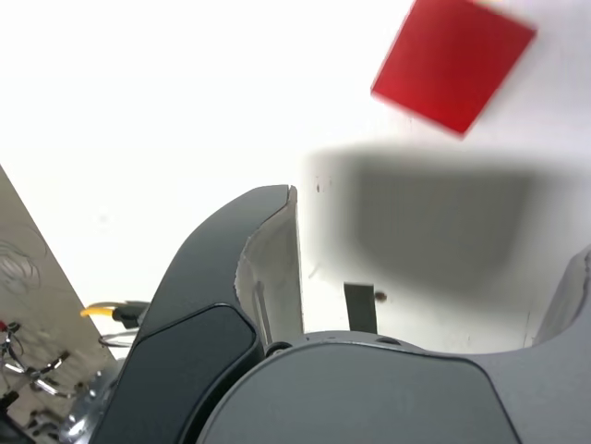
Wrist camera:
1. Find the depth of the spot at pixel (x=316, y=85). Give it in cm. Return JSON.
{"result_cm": 18.3}
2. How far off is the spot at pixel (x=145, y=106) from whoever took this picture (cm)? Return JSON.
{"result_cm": 22.0}
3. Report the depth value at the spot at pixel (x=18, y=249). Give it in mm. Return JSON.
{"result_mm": 1429}
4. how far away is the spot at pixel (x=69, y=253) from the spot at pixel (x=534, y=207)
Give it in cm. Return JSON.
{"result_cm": 35.9}
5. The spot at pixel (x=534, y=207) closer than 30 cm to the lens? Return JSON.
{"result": true}
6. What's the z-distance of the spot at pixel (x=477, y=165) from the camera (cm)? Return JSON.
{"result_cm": 17.9}
